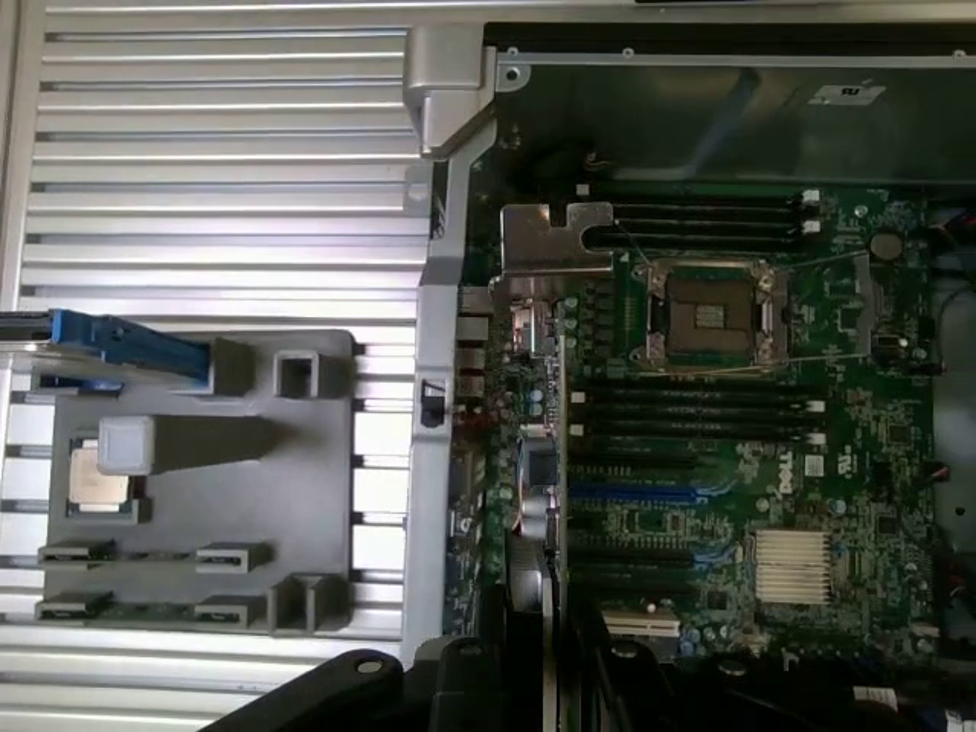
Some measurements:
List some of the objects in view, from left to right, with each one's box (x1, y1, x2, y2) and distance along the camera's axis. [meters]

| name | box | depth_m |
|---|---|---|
| blue plastic part | [50, 310, 210, 384] | 0.296 |
| CPU processor chip | [69, 439, 131, 514] | 0.406 |
| green motherboard | [448, 183, 939, 665] | 0.387 |
| blue plastic part | [569, 482, 709, 505] | 0.388 |
| CPU processor chip | [636, 259, 787, 372] | 0.393 |
| blue plastic part | [694, 544, 737, 570] | 0.380 |
| silver heatsink | [756, 529, 831, 605] | 0.372 |

